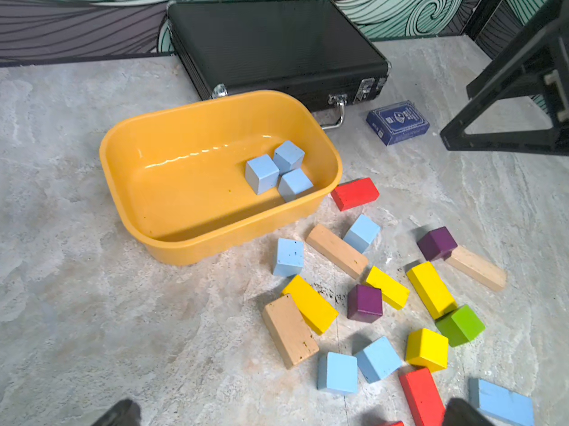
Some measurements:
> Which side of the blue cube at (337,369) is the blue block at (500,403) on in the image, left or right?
right
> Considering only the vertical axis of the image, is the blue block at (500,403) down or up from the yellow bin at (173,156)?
down
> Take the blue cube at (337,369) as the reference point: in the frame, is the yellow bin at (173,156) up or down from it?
up
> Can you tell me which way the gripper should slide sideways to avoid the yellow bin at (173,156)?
right
